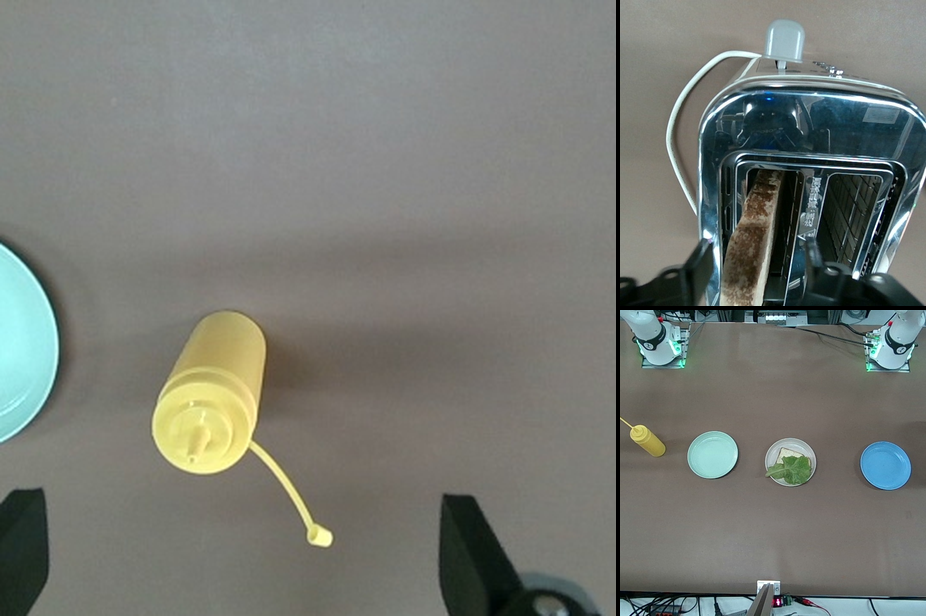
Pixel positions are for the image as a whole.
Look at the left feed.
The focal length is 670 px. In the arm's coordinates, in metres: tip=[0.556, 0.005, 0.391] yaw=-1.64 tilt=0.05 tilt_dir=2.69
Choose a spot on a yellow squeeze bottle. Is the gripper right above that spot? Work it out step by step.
Yellow squeeze bottle: pixel (208, 397)
Where the gripper would land: (284, 260)
Error right in the picture ≈ -0.043 m
Error up in the picture ≈ -0.057 m
Picture right, in the arm's axes = (cos(yaw), sin(yaw)) = (cos(-1.64), sin(-1.64)) = (-0.069, -0.998)
Picture up, in the arm's axes = (-sin(yaw), cos(yaw)) = (0.998, -0.069)
Move = error right × picture right + error up × picture up = -0.043 × (-0.069, -0.998) + (-0.057) × (0.998, -0.069) = (-0.054, 0.047) m
Target = tip + move = (0.556, 0.005) + (-0.054, 0.047) = (0.502, 0.052) m
Length of the move = √((-0.054)² + 0.047²) = 0.072 m
Lined up (within 0.02 m)? 0.072 ≥ 0.02, so no
